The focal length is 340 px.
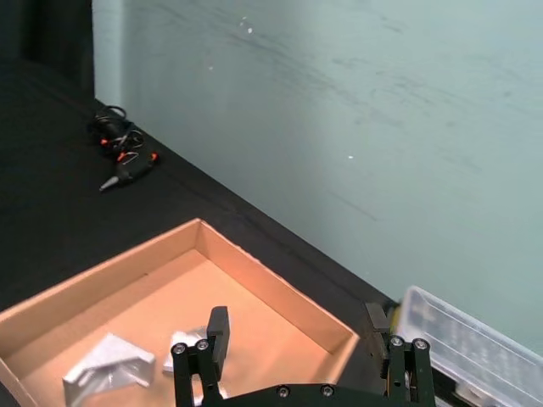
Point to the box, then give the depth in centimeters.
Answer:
(264,276), 33.7 centimeters

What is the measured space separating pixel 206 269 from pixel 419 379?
26.7 cm

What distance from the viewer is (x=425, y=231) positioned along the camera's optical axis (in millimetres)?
633

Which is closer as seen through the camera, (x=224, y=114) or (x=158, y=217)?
(x=158, y=217)

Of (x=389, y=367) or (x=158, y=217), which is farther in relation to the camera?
(x=158, y=217)

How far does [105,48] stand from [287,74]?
22.64 inches

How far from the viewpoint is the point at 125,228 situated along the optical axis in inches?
14.71

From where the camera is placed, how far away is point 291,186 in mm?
774

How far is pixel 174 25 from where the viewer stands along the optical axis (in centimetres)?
82.4

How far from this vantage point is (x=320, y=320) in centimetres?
31.7

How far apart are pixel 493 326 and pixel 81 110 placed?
0.832m

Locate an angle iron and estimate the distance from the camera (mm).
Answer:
(107, 366), 234 mm

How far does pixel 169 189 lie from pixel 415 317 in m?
0.337

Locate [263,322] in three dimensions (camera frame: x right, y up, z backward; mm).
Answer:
(-7, -116, -327)

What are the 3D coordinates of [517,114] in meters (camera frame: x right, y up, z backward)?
(0.374, 0.137, -0.502)

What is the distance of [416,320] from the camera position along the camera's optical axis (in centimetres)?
32.4

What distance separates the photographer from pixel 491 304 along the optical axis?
60.7cm

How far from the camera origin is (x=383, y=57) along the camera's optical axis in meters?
0.582

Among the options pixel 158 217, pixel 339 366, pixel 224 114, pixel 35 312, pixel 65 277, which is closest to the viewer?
pixel 35 312
